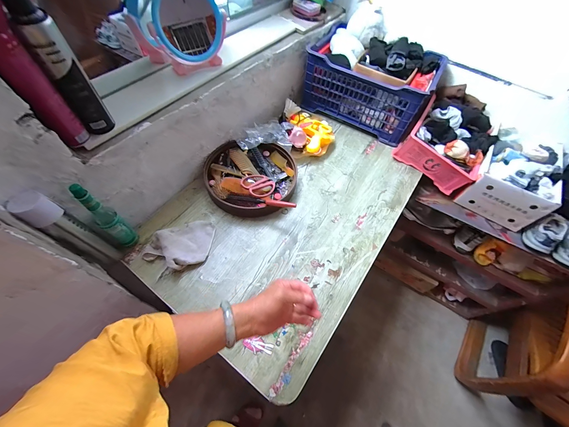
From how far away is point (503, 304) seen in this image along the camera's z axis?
3.699 ft

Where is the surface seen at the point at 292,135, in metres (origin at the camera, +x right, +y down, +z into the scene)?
(0.029, -0.282, 0.874)

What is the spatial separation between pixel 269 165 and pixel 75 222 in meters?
0.546

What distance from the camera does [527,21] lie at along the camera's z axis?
0.764 metres

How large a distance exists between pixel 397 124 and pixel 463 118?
8.73 inches

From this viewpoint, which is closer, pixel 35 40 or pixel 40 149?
pixel 35 40

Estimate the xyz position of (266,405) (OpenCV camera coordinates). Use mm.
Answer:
(-78, 846, 1067)

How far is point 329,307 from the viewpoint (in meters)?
0.619

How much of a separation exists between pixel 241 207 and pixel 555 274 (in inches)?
47.76

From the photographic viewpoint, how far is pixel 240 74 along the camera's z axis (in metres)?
0.705

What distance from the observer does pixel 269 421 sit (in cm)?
104.9

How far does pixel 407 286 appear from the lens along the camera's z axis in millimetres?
1405

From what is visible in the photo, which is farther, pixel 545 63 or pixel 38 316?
pixel 545 63

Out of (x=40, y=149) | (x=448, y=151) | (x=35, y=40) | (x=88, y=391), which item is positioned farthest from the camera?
(x=448, y=151)

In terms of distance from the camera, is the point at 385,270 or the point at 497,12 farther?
the point at 385,270

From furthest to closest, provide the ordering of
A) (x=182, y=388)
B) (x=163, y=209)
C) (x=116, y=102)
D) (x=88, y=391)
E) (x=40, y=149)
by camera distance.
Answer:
(x=182, y=388), (x=163, y=209), (x=116, y=102), (x=40, y=149), (x=88, y=391)

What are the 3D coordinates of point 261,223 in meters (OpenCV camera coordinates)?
(-0.069, 0.030, 0.737)

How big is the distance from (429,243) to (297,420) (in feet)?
3.372

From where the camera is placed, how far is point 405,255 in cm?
127.2

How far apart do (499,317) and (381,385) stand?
2.520ft

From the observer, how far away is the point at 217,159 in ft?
2.687

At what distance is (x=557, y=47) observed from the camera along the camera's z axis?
74.5 cm
